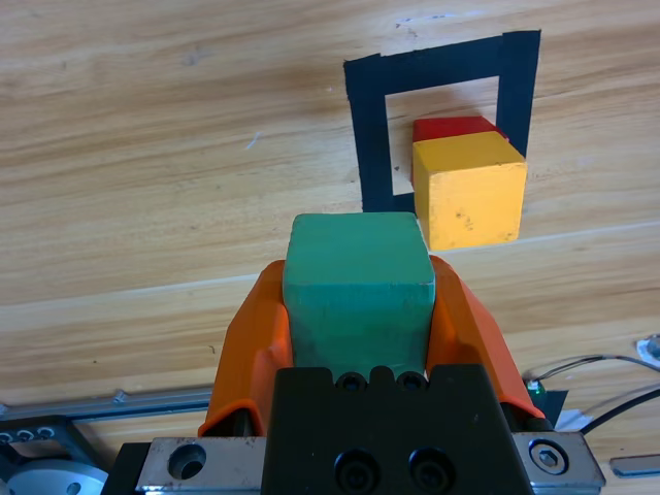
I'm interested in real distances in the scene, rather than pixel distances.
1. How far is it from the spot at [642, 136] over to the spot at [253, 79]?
about 23.0 cm
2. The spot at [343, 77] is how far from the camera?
about 21.9 cm
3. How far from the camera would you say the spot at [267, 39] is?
about 20.9 cm
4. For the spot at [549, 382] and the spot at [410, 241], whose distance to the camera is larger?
the spot at [549, 382]
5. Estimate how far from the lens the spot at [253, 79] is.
about 22.0 cm
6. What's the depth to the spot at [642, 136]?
about 23.8 cm
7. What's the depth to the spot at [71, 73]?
about 21.7 cm
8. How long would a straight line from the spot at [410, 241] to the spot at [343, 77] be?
about 13.5 cm
